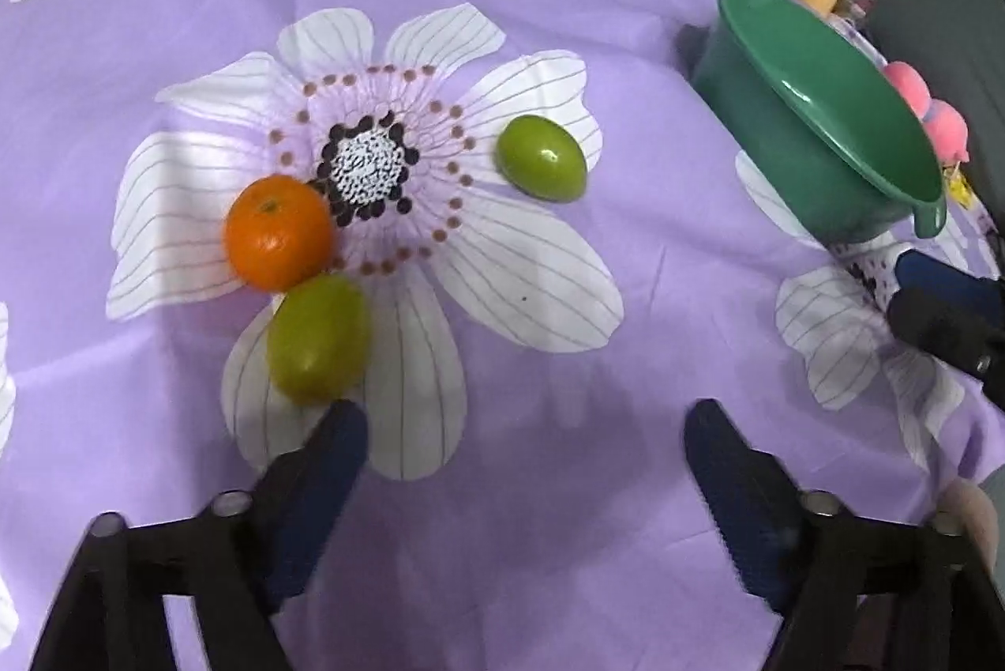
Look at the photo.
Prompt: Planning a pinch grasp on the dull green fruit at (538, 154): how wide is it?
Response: 43 millimeters

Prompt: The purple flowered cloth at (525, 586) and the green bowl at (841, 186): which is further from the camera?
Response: the green bowl

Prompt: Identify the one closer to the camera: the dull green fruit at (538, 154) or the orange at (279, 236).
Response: the orange

